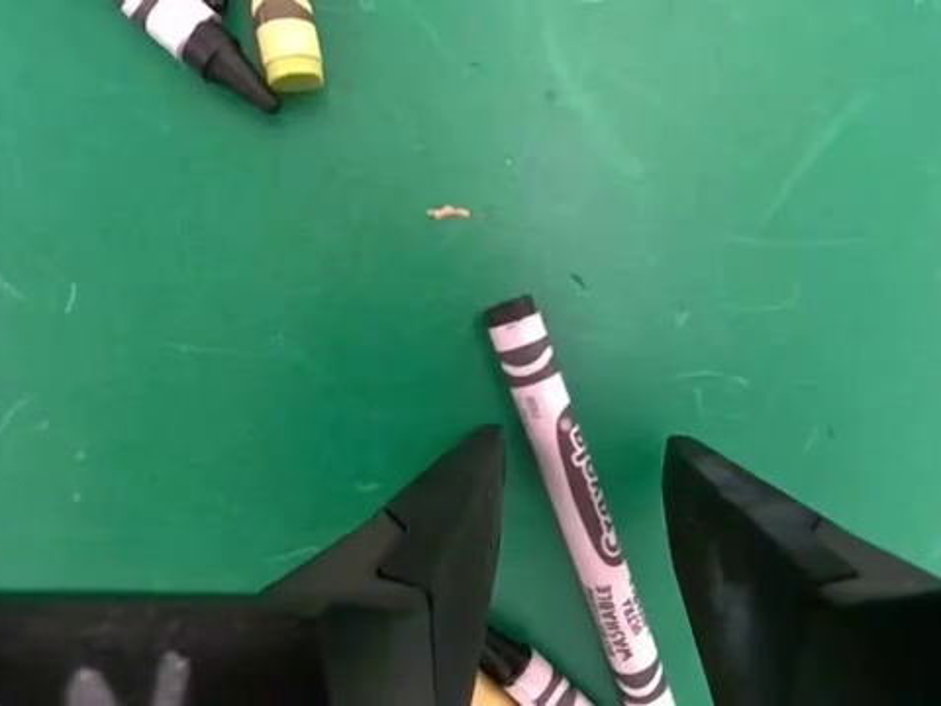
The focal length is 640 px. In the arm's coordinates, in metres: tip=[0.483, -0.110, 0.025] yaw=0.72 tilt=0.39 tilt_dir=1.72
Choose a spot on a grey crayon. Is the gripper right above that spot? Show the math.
Grey crayon: pixel (567, 489)
Spot straight below the gripper: (569, 464)
Gap right in the picture ~ -0.003 m
Gap up in the picture ~ -0.001 m
Picture right, in the arm's axes = (cos(yaw), sin(yaw)) = (cos(0.72), sin(0.72)) = (0.752, 0.659)
Picture up, in the arm's axes = (-sin(yaw), cos(yaw)) = (-0.659, 0.752)
Move = gap right * picture right + gap up * picture up = -0.003 * (0.752, 0.659) + (-0.001) * (-0.659, 0.752) = (-0.002, -0.003) m
Goal = tip + move = (0.483, -0.110) + (-0.002, -0.003) = (0.481, -0.113) m
Length of the move = sqrt((-0.002)**2 + (-0.003)**2) = 0.004 m
Lined up (within 0.02 m)? 0.004 < 0.02, so yes
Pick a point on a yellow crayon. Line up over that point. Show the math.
Yellow crayon: pixel (287, 46)
Spot straight below the gripper: (569, 464)
Gap right in the picture ~ -0.044 m
Gap up in the picture ~ 0.062 m
Picture right, in the arm's axes = (cos(yaw), sin(yaw)) = (cos(0.72), sin(0.72)) = (0.752, 0.659)
Picture up, in the arm's axes = (-sin(yaw), cos(yaw)) = (-0.659, 0.752)
Move = gap right * picture right + gap up * picture up = -0.044 * (0.752, 0.659) + 0.062 * (-0.659, 0.752) = (-0.074, 0.018) m
Goal = tip + move = (0.483, -0.110) + (-0.074, 0.018) = (0.409, -0.092) m
Length of the move = sqrt((-0.074)**2 + 0.018**2) = 0.076 m
Lined up to begin with (within 0.02 m)? 0.076 >= 0.02, so no
